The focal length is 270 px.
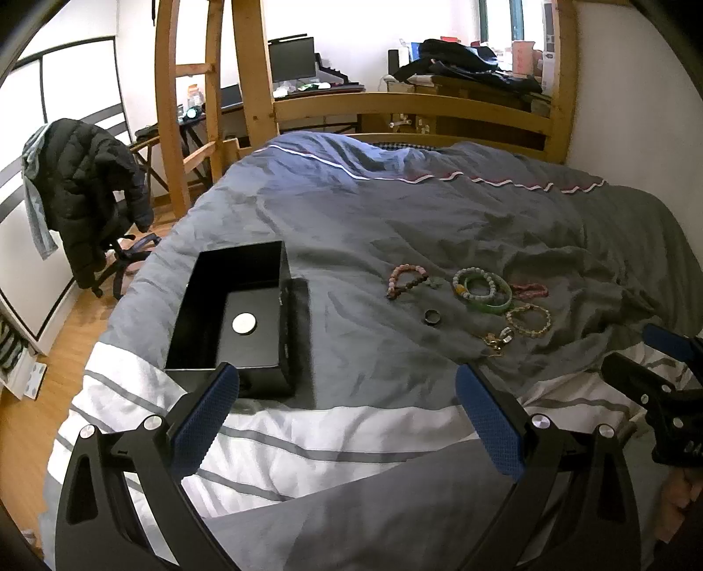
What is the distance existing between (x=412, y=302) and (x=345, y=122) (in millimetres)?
1855

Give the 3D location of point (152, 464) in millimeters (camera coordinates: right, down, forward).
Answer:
(-52, 45, 46)

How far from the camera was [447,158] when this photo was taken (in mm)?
587

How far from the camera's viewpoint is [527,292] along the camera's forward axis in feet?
1.102

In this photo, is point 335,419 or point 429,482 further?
point 335,419

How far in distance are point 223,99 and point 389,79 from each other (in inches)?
45.75

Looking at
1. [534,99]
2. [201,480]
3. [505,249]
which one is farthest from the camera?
[534,99]

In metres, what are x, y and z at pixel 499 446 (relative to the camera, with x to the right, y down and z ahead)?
(0.049, 0.050, 0.067)

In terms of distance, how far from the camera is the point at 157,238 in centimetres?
149.7

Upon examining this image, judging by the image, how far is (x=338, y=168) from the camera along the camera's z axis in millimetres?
547

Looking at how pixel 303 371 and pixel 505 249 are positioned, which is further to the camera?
pixel 505 249

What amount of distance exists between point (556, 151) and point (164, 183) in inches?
105.43

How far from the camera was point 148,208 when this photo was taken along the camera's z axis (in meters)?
1.101

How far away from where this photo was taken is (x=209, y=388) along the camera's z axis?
8.5cm

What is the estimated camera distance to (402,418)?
0.229 m

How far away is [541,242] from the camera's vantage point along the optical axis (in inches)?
15.09

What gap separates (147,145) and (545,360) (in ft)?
6.833

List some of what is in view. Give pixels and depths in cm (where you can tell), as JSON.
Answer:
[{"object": "open black rectangular box", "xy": [240, 316], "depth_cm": 32.5}, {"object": "black puffer jacket", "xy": [88, 176]}]
